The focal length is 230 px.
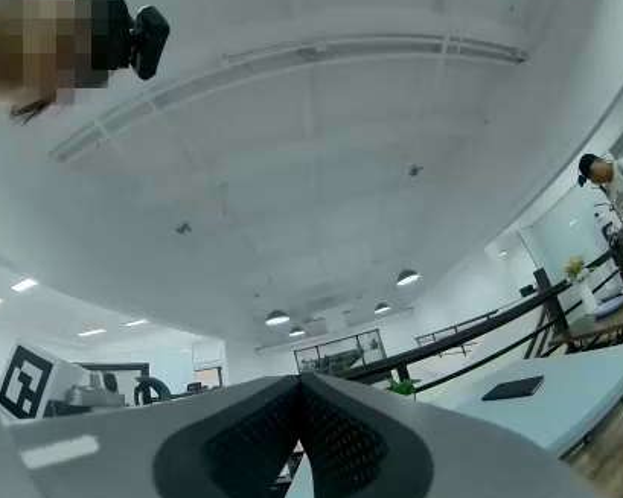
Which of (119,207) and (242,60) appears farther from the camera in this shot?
(119,207)

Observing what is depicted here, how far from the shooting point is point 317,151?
3.140 m

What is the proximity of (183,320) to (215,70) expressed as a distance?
4149 millimetres

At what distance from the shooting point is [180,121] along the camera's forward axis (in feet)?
7.123

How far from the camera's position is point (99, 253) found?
238.0cm

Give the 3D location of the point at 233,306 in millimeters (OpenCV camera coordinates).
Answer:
(-1992, 1477, 5613)

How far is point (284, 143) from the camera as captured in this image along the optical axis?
9.530 ft

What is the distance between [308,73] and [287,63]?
0.390 m

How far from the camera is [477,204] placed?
3.813m

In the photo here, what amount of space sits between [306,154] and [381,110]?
117.1 cm

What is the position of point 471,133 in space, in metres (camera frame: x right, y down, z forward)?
(2.751, -2.016, 3.346)

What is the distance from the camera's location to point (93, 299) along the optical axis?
2.293m

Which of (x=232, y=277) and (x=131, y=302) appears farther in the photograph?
(x=232, y=277)

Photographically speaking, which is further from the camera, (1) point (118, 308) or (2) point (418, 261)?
(2) point (418, 261)

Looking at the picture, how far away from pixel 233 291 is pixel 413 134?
199.79 inches

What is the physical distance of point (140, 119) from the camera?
181.0 cm

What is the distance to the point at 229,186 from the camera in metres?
3.211

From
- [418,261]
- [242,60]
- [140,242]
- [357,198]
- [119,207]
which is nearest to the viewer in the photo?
[242,60]

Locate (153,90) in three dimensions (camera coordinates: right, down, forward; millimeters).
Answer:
(-1415, -1463, 1620)

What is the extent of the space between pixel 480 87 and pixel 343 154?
90.99 inches

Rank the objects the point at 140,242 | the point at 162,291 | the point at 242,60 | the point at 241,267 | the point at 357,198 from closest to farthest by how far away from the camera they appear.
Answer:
the point at 242,60 → the point at 140,242 → the point at 162,291 → the point at 357,198 → the point at 241,267

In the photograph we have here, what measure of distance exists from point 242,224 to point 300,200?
3.626ft

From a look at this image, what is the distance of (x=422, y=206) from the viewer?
16.135 feet
